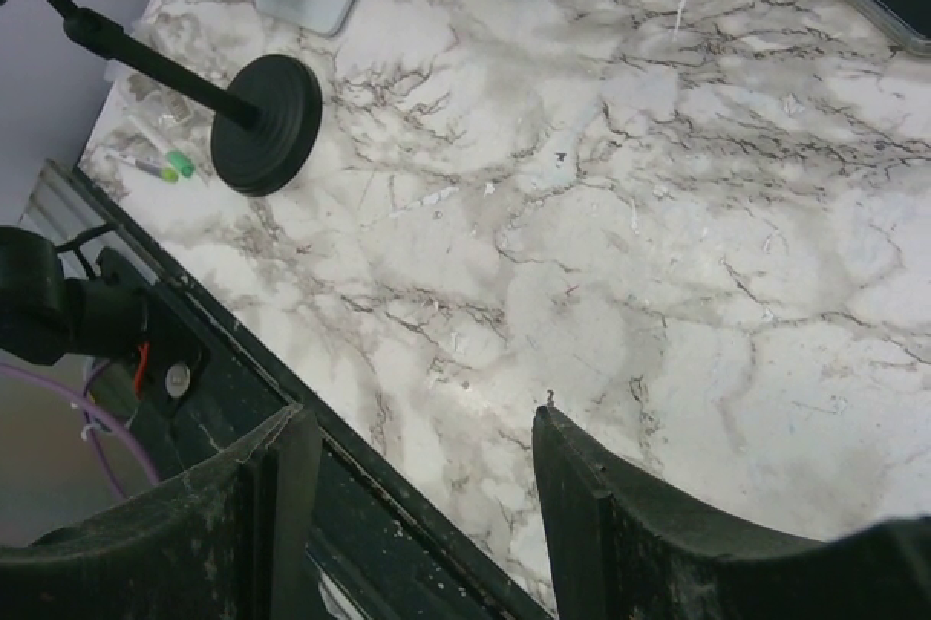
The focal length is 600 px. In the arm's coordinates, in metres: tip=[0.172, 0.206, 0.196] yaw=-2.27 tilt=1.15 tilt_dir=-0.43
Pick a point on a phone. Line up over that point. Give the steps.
Phone: at (891, 0)
Going straight down, the gripper lands at: (625, 443)
Gap right in the image ≈ 0.134 m
Gap up in the image ≈ 0.182 m
Image right, in the arm's axes = (cos(yaw), sin(yaw)) = (cos(-2.27), sin(-2.27)) = (-0.644, -0.765)
Image up, in the arm's axes = (-sin(yaw), cos(yaw)) = (0.765, -0.644)
Move = gap right · image right + gap up · image up = 0.134 · (-0.644, -0.765) + 0.182 · (0.765, -0.644) = (0.053, -0.220) m
New position = tip + move = (0.172, 0.206) + (0.053, -0.220) = (0.225, -0.014) m
Length of the move = √(0.053² + (-0.220)²) = 0.226 m
Lined up before the move (within 0.02 m)? 0.226 ≥ 0.02, so no
